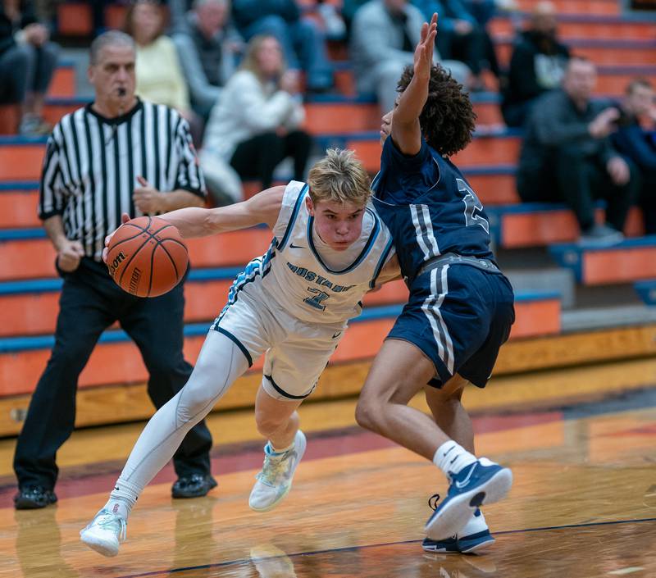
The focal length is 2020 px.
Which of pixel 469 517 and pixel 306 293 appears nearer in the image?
pixel 469 517

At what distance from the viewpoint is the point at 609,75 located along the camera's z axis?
22754 millimetres

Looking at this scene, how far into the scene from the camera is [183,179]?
29.7 ft

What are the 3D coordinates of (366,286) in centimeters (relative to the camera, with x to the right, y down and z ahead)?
(14, -1, 726)

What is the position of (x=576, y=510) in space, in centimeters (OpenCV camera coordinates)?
(96, 85, 777)

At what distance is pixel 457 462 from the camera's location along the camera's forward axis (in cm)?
621

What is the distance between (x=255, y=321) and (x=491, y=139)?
36.9 ft

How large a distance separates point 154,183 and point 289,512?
173 centimetres

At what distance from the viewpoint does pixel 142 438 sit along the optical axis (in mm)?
7076

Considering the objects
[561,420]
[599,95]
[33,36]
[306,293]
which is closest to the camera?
[306,293]

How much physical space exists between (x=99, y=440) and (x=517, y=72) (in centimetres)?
855

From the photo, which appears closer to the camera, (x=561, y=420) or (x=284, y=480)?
(x=284, y=480)

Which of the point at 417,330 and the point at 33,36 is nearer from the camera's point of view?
the point at 417,330

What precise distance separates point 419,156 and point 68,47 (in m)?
11.4

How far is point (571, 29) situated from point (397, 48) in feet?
23.6

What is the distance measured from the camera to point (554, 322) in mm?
15067

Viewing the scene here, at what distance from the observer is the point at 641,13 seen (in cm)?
2657

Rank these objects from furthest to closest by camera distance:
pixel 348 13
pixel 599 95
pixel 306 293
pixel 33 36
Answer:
pixel 599 95 > pixel 348 13 > pixel 33 36 > pixel 306 293

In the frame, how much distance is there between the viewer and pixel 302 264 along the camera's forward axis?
23.3 feet

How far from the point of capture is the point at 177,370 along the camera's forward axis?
8.78 m

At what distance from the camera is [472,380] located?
7.14m

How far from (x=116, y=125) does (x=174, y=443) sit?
8.04ft

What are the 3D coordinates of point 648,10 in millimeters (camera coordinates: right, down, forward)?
(4284, -3730, 26961)
